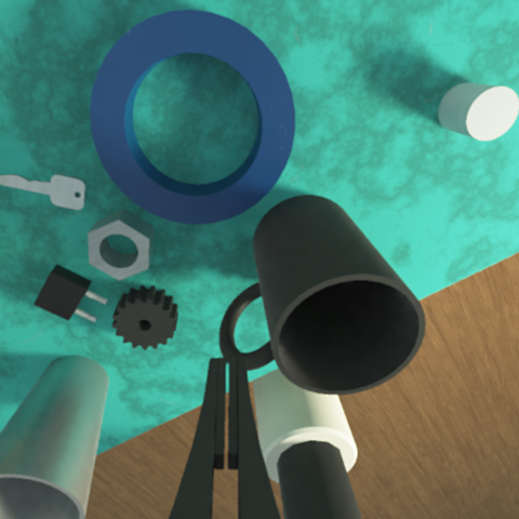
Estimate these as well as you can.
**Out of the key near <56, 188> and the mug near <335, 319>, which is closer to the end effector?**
the mug

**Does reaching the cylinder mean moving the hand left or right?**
right

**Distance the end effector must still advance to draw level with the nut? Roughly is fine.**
roughly 14 cm

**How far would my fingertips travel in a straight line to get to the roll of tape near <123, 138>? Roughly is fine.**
roughly 15 cm

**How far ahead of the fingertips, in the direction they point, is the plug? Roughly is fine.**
roughly 14 cm

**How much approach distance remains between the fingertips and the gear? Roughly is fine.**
roughly 13 cm

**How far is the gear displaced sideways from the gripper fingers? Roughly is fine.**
left 6 cm

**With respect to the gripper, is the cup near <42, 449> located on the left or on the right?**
left

